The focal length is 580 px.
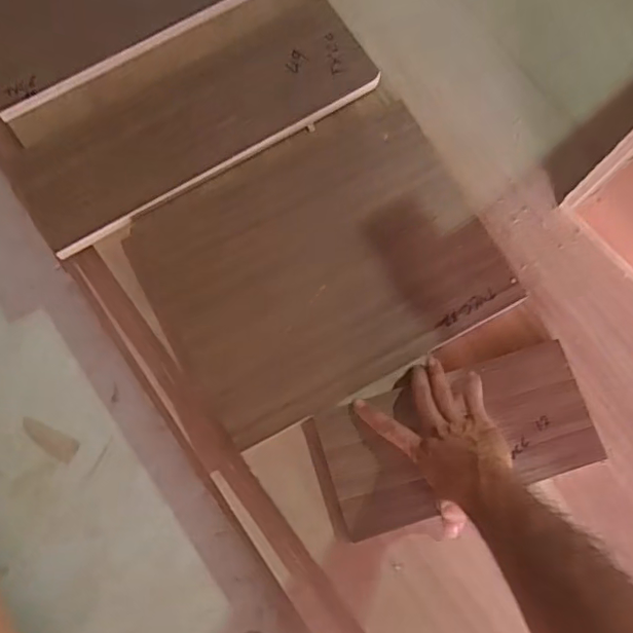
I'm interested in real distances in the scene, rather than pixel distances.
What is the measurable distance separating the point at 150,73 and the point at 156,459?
51.5cm

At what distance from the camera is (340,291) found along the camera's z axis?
0.69 m

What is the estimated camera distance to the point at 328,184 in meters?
0.70

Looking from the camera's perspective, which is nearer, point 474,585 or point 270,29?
point 474,585

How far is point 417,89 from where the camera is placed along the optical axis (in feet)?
2.50

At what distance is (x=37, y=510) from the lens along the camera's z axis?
0.78 meters

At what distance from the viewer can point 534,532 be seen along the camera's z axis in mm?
410

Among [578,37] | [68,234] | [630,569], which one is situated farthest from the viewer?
[578,37]

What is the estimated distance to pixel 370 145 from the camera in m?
0.72

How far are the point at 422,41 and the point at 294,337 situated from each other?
439 mm

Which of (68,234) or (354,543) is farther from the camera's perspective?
(68,234)

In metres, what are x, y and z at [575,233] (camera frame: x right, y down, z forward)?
(0.329, -0.105, 0.732)

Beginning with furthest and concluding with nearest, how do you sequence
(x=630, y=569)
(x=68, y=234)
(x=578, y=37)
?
(x=578, y=37)
(x=68, y=234)
(x=630, y=569)

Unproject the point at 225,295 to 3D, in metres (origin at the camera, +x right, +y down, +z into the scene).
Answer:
(-0.109, -0.025, 0.690)

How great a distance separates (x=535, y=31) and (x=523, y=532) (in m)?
0.68

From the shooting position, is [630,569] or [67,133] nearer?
[630,569]

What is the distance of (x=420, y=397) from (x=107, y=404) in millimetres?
449

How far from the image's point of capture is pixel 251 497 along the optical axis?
673 mm

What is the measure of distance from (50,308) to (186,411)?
300 millimetres

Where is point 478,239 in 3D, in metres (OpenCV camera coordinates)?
(0.197, -0.093, 0.702)

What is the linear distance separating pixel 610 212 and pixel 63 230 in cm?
65.0

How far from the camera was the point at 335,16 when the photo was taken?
76.4 cm

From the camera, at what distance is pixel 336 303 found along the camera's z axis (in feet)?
2.25
